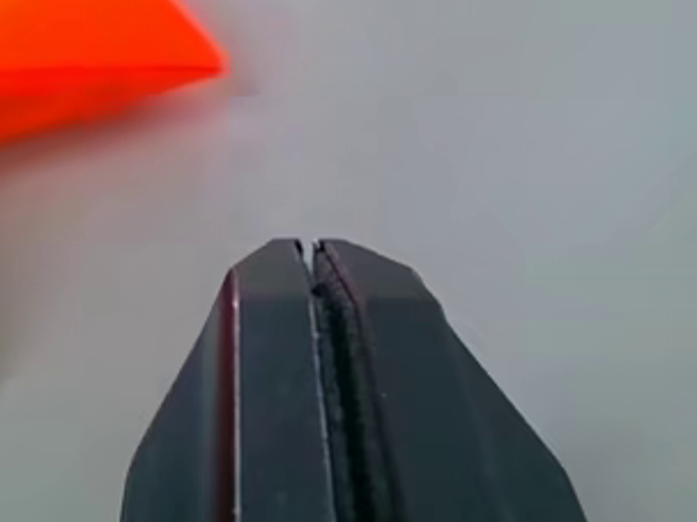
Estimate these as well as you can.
| the surface at (86, 125) vs the surface at (401, 426) farther | the surface at (86, 125) |
| the surface at (332, 316) depth (from camera) | 78 millimetres |
| d(the surface at (86, 125), the surface at (332, 316)) | 148 millimetres |
| camera depth of the surface at (456, 375) | 71 millimetres |
| the surface at (162, 8) camera depth | 214 millimetres |
